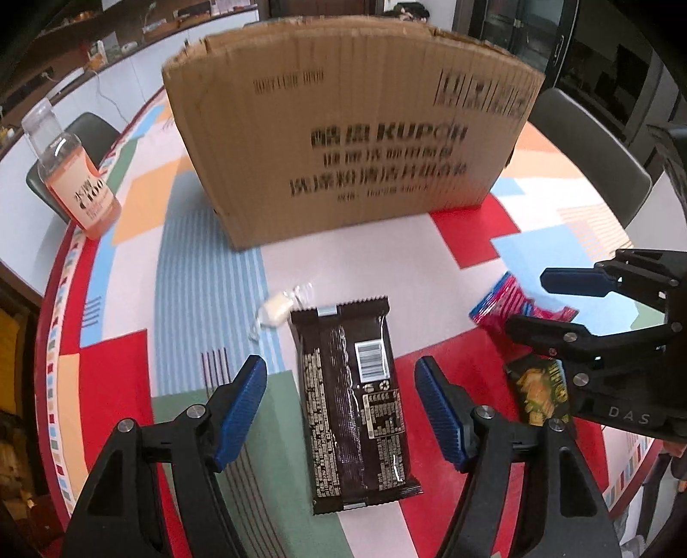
Estimate the real-world distance between the surface at <283, 254> and the surface at <467, 351>. (Unit: m) Just the number.
Answer: 0.16
Find which of the surface at <436, 169> and the surface at <283, 254> lies farther from the camera.
Answer: surface at <283, 254>
Please verify whether the lens is less than 0.3 m from the surface at <309, 216>.
Answer: Yes.
Say the depth of the surface at <226, 429>. (Unit: m) Just the number.
Answer: 0.07
How far away from the viewer does the surface at <377, 451> sit (m)? Just the number.
Answer: 0.12
Find the distance between the surface at <467, 351> and the camera. (Unit: m) Just the number.
Answer: 0.17
Give the depth of the surface at <450, 450> relative to the camera. (Unit: m) Just the number.
Answer: 0.07
